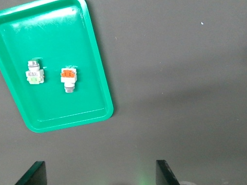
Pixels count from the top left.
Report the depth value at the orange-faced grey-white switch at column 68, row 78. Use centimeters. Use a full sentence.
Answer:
Along the camera's viewing axis, the orange-faced grey-white switch at column 68, row 78 is 49.1 cm out.
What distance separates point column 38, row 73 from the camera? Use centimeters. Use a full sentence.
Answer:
The distance from the camera to point column 38, row 73 is 48.5 cm.
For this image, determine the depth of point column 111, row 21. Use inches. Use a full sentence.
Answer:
From the lens, point column 111, row 21 is about 18.6 in away.
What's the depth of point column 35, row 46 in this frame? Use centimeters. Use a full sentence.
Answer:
The camera sees point column 35, row 46 at a depth of 48.8 cm.
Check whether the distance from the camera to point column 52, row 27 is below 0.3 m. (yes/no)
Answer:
no
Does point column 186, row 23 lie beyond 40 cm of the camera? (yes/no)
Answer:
yes
